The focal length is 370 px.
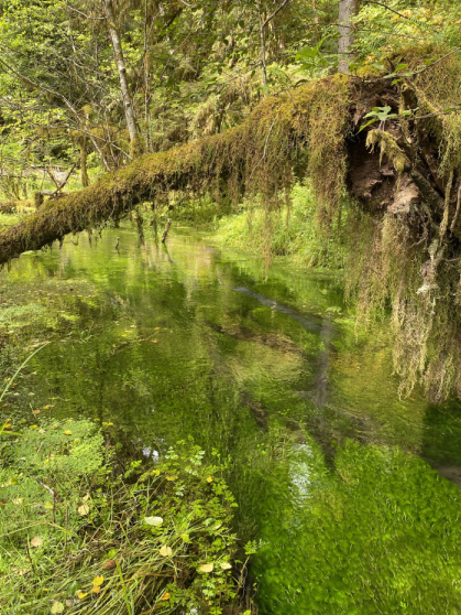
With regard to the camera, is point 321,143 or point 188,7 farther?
point 188,7

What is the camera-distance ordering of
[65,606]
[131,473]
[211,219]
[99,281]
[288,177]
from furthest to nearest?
[211,219], [99,281], [288,177], [131,473], [65,606]

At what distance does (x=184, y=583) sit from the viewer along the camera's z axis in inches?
70.1

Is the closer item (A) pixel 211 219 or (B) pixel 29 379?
(B) pixel 29 379

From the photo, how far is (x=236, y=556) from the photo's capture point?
1.98 metres

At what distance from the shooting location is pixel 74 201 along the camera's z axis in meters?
3.94

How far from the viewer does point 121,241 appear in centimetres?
1246

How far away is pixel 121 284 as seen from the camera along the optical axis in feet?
23.9

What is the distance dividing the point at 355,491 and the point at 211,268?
6759 mm

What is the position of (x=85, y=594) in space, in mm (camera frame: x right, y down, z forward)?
(-650, 1283, 1638)

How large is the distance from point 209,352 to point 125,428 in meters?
1.62

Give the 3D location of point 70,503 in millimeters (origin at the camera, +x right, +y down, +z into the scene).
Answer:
(-952, 1165, 2195)

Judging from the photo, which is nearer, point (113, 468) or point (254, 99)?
point (113, 468)

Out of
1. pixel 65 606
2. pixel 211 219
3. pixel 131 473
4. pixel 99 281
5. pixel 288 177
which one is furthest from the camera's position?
pixel 211 219

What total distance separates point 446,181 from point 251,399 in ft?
7.71

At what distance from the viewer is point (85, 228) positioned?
4.08 meters

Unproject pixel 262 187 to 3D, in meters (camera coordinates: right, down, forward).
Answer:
(0.26, -0.98, 3.09)

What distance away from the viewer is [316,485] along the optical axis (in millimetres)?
2500

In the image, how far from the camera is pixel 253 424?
3.15 metres

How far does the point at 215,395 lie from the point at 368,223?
2065 mm

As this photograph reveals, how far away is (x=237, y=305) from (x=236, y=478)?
377cm

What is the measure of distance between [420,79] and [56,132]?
265 inches

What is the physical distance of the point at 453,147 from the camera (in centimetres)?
226
